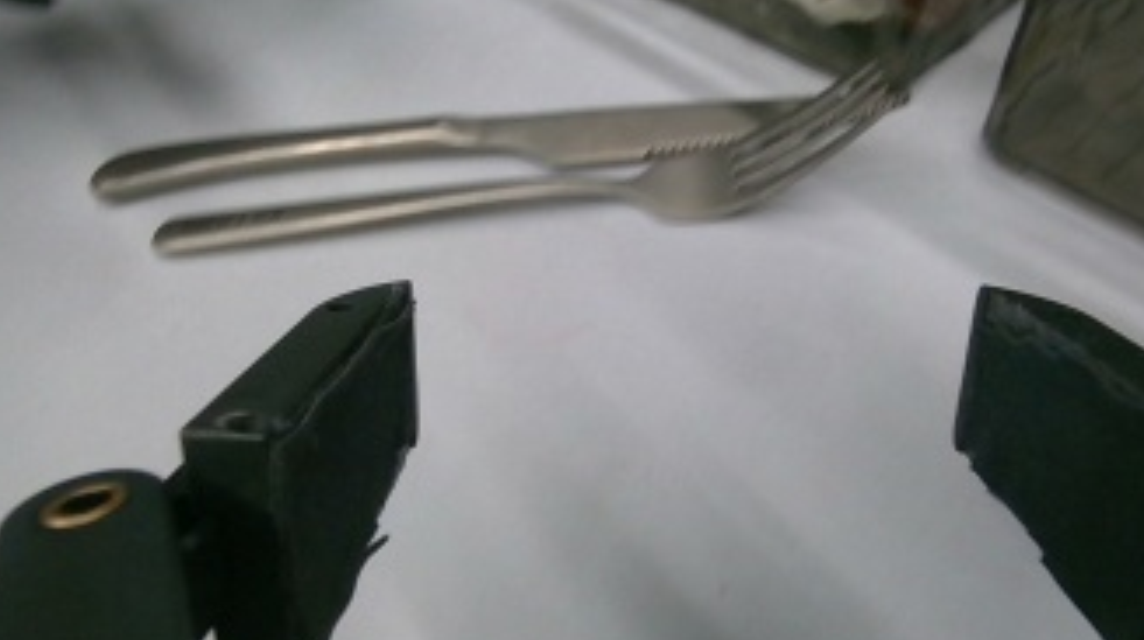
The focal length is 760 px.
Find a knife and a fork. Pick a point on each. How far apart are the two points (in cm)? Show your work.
Knife: at (631, 134), depth ≈ 20.3 cm
Fork: at (697, 187), depth ≈ 18.6 cm
Gap across the image ≈ 2.2 cm
Depth gap = 20.3 − 18.6 = 1.7 cm
Distance = √(gap across the image² + depth gap²) = √(2.2² + 1.7²) = 2.8 cm
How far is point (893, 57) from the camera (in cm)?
19.6
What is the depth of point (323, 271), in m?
0.190
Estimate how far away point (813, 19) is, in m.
0.203
